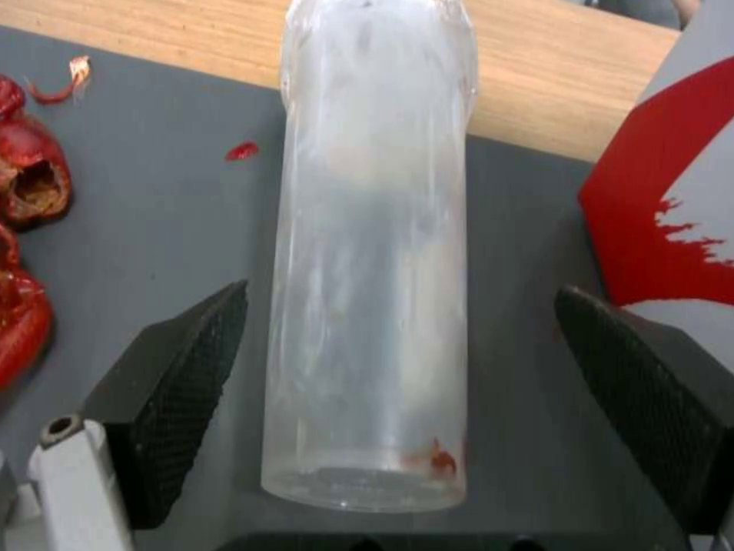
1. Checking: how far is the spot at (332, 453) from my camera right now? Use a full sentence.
The camera is separated from the spot at (332, 453) by 9.2cm.
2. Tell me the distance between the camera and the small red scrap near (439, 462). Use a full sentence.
The photo places the small red scrap near (439, 462) at a depth of 9.2cm.
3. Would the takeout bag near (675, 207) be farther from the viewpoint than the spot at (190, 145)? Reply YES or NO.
NO
